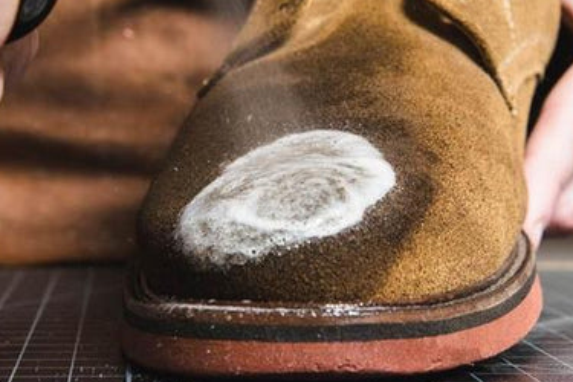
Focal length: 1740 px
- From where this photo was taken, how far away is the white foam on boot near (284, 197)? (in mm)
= 451
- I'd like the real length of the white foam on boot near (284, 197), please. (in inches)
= 2.3
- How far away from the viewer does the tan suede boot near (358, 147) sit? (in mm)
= 475
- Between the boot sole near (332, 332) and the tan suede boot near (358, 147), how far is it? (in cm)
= 6.1
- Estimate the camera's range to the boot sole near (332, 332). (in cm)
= 43.5
